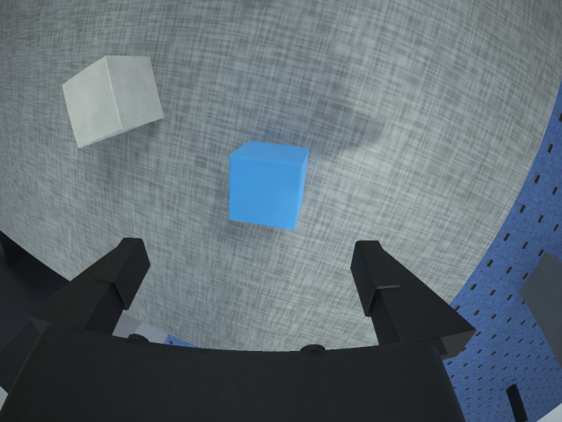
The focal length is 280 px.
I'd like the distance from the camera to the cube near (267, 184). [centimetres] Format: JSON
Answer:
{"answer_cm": 14.6}
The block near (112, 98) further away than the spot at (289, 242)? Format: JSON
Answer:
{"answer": false}
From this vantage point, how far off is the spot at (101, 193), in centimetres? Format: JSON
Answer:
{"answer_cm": 22.1}
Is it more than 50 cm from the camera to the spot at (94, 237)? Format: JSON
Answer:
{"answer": false}
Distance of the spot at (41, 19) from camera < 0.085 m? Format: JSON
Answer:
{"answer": false}
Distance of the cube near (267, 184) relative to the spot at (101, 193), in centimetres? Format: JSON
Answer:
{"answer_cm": 17.6}
